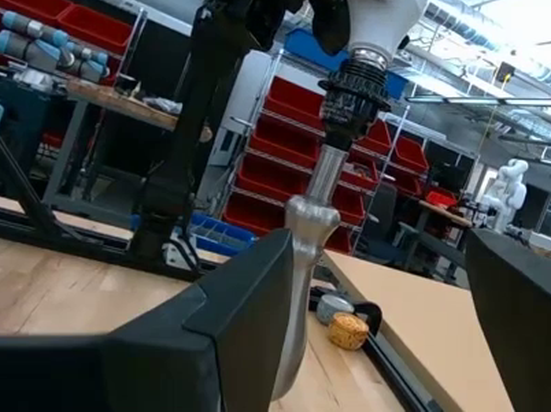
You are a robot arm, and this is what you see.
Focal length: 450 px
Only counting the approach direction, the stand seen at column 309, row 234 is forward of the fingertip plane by 168 mm.
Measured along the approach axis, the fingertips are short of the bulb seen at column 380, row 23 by 220 mm.
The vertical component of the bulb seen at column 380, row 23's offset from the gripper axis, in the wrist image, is 42 mm up.
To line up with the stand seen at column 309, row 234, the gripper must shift left.
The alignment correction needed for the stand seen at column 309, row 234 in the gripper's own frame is 31 mm left and 91 mm down.
